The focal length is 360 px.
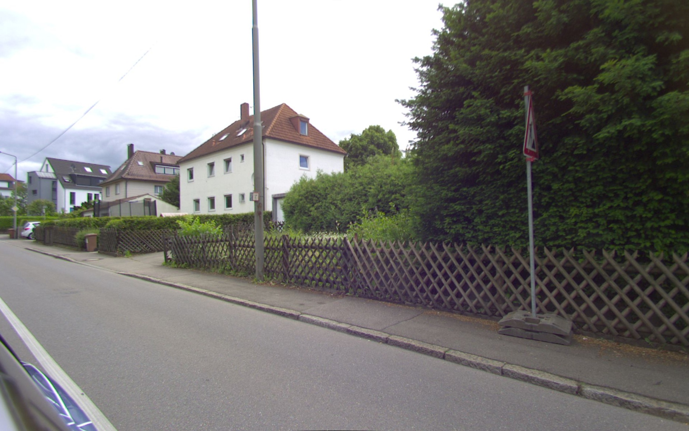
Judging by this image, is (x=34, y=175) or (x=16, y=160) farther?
(x=34, y=175)

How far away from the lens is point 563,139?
4712mm

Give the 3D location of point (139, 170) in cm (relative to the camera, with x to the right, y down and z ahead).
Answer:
(-2585, -556, 4641)

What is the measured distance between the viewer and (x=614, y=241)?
14.2 feet

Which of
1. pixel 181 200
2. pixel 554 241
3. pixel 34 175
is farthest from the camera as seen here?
pixel 34 175

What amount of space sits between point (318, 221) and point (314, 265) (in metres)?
5.45

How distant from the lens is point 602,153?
13.8 feet

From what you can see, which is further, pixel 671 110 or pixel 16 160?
pixel 16 160

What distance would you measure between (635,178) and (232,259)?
8.54 m

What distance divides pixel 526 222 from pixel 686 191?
166 cm

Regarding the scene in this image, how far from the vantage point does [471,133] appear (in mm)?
4763

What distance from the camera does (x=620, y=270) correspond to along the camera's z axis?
4360 millimetres

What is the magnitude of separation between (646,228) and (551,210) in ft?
3.23

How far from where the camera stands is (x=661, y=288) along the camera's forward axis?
4.38 meters

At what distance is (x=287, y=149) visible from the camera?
2670 centimetres

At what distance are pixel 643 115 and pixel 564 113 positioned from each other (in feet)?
3.60

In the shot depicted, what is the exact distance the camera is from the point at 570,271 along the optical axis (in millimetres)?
4426

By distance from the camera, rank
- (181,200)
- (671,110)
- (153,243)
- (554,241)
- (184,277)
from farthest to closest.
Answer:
(181,200) → (153,243) → (184,277) → (554,241) → (671,110)

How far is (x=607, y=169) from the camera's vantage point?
4.22 m

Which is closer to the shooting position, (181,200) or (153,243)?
(153,243)

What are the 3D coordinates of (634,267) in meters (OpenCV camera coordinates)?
(3.34, 0.59, 4.05)

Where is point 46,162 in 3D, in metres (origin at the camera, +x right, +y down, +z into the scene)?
(-57.18, -9.84, 69.83)

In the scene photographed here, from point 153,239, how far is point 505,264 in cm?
1615
